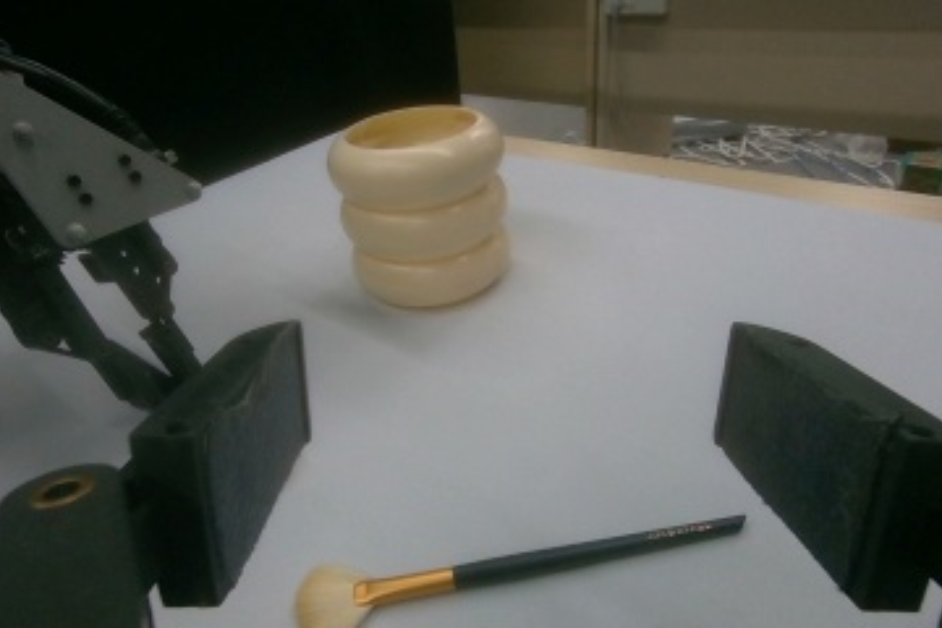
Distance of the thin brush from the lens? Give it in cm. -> 19.7 cm
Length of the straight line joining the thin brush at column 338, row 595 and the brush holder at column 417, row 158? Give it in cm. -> 20.4 cm
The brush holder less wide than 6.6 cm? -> no
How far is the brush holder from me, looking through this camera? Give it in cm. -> 29.4 cm
